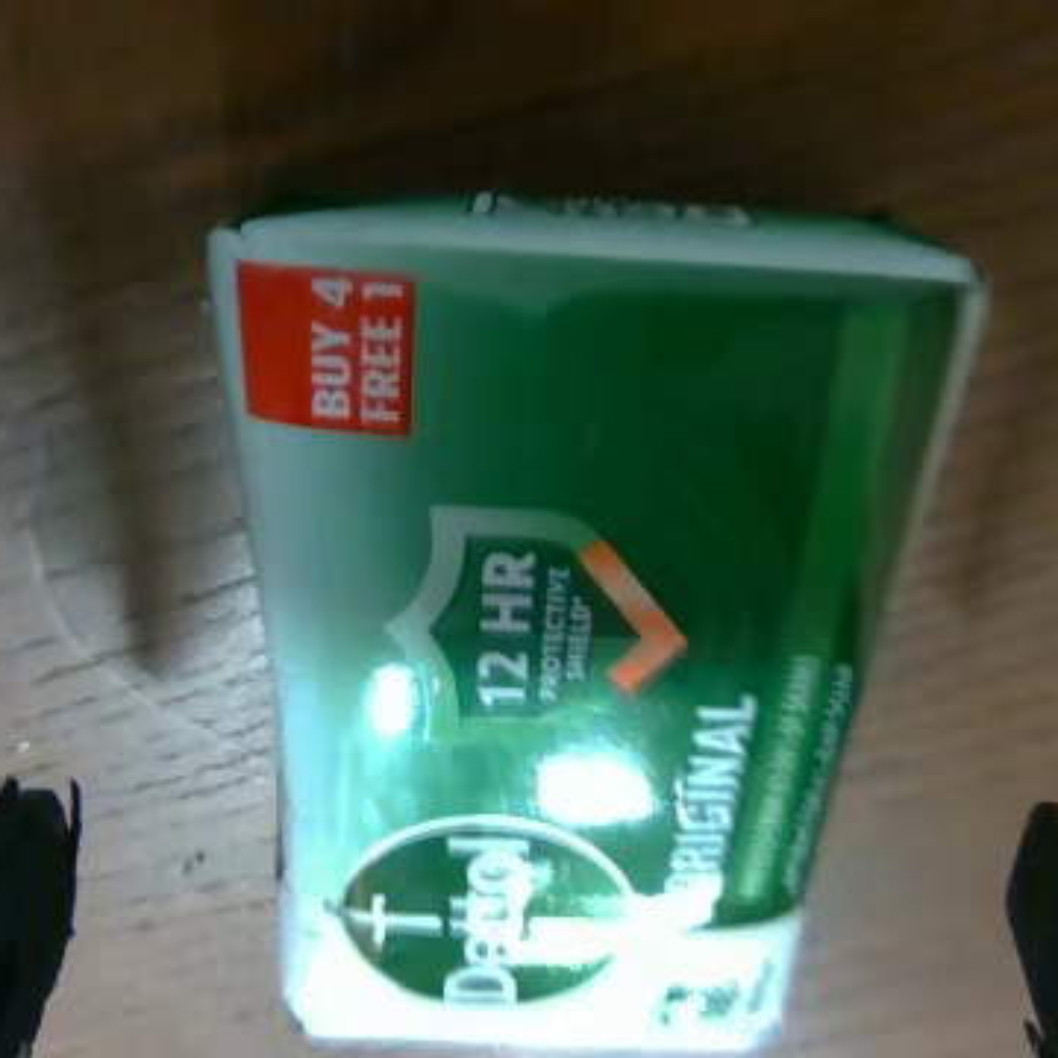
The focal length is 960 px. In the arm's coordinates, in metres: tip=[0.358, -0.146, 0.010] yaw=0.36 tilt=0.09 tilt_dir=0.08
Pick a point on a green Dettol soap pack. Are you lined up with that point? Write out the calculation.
Green Dettol soap pack: at (595, 401)
Where the gripper would land: (535, 874)
Offset right in the image ~ 0.004 m
Offset up in the image ~ 0.052 m
Image right, in the arm's axes = (cos(yaw), sin(yaw)) = (cos(0.36), sin(0.36)) = (0.936, 0.352)
Image up, in the arm's axes = (-sin(yaw), cos(yaw)) = (-0.352, 0.936)
Move = offset right * image right + offset up * image up = 0.004 * (0.936, 0.352) + 0.052 * (-0.352, 0.936) = (-0.015, 0.050) m
Target = tip + move = (0.358, -0.146) + (-0.015, 0.050) = (0.343, -0.096) m
Distance to move = sqrt((-0.015)**2 + 0.050**2) = 0.052 m
Lined up (within 0.02 m)? 0.052 >= 0.02, so no
